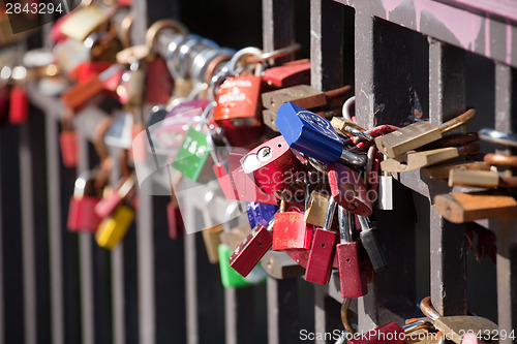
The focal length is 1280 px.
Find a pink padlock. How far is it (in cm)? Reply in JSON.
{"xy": [83, 206], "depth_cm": 131.1}
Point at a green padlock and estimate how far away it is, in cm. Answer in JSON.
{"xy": [234, 275], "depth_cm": 102.6}
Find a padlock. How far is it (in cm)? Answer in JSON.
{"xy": [419, 134], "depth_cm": 75.5}
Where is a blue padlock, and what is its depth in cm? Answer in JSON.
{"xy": [313, 135], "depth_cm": 77.7}
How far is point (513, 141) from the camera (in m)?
0.703
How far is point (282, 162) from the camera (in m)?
0.828
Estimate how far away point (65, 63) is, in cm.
137.8
